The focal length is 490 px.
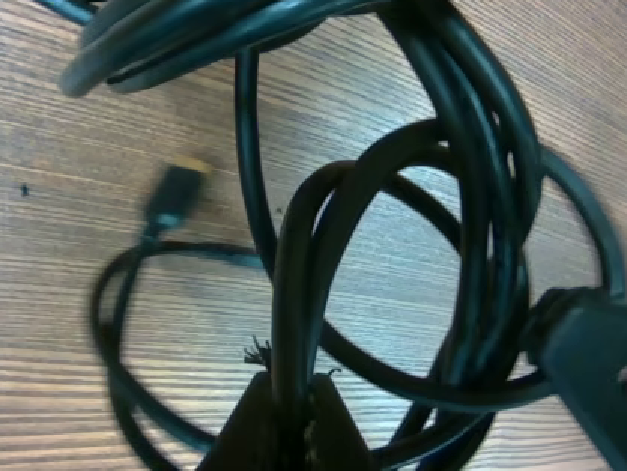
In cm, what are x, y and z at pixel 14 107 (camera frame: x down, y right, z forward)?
(-4.3, -10.1, 15.8)

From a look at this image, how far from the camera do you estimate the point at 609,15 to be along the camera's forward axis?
26.0cm

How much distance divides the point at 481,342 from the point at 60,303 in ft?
0.523

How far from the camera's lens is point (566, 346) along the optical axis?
0.323 ft

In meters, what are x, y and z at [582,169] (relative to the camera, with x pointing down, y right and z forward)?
(-0.041, 0.164, 0.301)

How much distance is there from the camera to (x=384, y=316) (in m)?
0.277

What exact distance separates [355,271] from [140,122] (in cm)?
13.0

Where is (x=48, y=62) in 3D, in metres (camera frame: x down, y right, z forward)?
(-0.058, -0.088, 0.158)

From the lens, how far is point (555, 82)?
0.859ft

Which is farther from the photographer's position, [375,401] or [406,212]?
[375,401]

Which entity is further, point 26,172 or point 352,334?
point 352,334

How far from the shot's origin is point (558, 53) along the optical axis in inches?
10.04

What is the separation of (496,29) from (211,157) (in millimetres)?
149

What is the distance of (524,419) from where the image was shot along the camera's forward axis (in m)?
0.396

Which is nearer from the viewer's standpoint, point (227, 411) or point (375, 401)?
point (227, 411)

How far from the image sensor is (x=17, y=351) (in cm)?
19.2

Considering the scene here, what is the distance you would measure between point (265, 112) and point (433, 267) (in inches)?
5.39

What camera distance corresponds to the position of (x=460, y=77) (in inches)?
4.02

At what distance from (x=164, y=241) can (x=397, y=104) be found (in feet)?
0.396

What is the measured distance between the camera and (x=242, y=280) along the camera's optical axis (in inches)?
8.90

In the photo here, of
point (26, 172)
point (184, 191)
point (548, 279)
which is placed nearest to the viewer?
point (26, 172)

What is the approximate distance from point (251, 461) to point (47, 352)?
0.565 feet

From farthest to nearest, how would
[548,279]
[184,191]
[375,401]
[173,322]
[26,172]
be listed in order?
[548,279], [375,401], [173,322], [184,191], [26,172]
